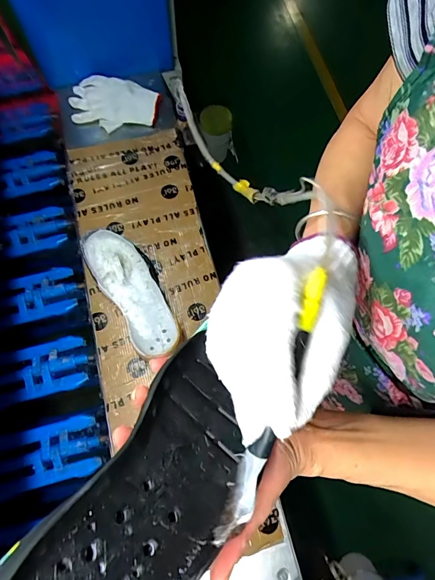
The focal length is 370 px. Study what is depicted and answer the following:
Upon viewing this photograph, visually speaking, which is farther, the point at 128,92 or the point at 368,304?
the point at 128,92

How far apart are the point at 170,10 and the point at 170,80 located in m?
0.21

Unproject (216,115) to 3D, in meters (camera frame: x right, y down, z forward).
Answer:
(-0.003, -0.410, 0.863)

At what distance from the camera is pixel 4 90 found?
0.92 metres

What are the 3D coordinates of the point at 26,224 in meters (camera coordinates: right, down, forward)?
(-0.397, -0.136, 0.767)

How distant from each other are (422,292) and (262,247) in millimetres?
1106

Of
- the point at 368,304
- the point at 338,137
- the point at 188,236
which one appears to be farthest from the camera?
the point at 188,236

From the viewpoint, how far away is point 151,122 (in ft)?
2.67

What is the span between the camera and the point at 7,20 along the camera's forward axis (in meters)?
0.75

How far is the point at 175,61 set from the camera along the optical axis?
875mm

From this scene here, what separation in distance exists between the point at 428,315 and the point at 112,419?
51.7 cm

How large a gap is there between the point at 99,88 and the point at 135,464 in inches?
33.00

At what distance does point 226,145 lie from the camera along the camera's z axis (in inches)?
36.53

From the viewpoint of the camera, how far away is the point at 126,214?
0.74 metres

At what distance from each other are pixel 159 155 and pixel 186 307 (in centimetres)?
34.7

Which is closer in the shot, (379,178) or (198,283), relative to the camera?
(379,178)

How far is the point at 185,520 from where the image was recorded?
0.740 ft

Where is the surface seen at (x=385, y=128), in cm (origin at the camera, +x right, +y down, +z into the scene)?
(11.1, -10.7, 24.3)

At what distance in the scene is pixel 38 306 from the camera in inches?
27.75

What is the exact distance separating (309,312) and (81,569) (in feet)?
0.60

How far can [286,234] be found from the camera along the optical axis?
1.32m

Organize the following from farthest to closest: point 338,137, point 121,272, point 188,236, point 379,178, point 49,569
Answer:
point 188,236 → point 121,272 → point 338,137 → point 379,178 → point 49,569

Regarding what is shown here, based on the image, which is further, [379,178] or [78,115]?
[78,115]
